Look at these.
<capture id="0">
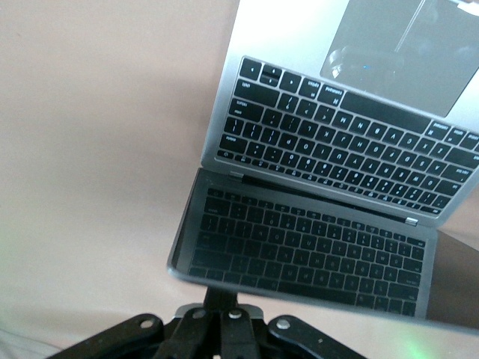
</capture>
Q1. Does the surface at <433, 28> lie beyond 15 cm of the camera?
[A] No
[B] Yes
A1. [B] Yes

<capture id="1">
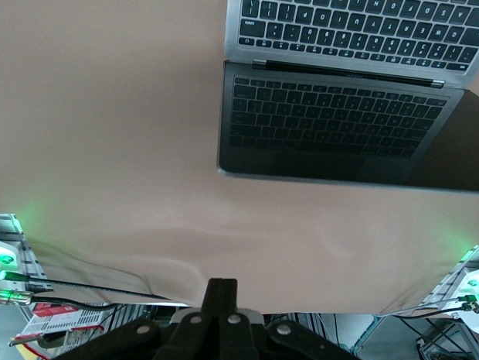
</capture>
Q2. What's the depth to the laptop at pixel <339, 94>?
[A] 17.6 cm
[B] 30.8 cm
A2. [B] 30.8 cm

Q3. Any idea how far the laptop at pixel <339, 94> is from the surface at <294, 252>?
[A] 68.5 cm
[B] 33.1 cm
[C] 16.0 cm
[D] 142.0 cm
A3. [B] 33.1 cm

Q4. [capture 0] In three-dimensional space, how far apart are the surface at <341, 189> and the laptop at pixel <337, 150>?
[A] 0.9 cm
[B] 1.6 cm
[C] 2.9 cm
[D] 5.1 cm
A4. [D] 5.1 cm

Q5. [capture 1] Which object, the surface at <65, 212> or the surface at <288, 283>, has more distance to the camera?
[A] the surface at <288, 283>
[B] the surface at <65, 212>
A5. [A] the surface at <288, 283>

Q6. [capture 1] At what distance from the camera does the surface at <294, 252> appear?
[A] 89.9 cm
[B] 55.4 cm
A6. [B] 55.4 cm

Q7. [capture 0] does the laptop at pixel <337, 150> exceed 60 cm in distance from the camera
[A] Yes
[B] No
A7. [B] No

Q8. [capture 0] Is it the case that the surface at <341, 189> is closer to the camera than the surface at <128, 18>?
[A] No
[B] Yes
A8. [A] No

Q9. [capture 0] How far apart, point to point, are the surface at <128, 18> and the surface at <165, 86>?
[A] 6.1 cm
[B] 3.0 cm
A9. [A] 6.1 cm

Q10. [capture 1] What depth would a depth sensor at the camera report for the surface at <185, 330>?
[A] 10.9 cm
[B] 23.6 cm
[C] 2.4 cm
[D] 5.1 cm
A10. [A] 10.9 cm

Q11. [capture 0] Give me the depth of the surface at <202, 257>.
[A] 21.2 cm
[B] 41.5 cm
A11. [A] 21.2 cm

